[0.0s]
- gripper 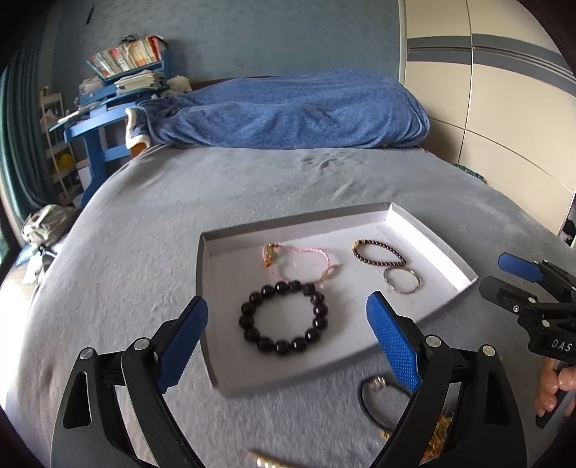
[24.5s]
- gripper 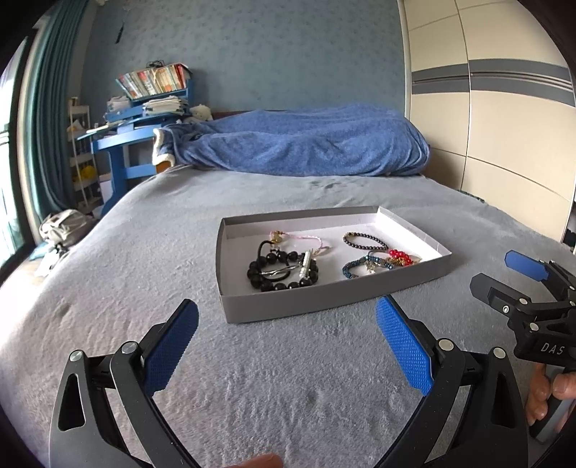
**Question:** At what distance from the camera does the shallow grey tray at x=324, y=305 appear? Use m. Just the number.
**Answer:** 0.208

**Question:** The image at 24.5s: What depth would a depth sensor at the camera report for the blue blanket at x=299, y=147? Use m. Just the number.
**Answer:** 0.950

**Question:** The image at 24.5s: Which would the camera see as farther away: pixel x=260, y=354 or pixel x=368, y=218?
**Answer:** pixel x=368, y=218

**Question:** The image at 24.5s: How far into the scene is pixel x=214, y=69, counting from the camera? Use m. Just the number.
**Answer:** 1.328

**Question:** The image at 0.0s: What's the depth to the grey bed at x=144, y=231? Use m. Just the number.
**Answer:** 0.320

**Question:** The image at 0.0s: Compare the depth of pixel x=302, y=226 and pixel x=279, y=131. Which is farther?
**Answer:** pixel x=279, y=131

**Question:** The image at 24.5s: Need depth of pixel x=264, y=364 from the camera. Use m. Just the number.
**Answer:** 0.155

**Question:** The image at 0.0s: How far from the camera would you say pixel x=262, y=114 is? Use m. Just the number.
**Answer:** 0.804

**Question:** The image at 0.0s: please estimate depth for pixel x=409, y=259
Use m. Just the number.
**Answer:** 0.269

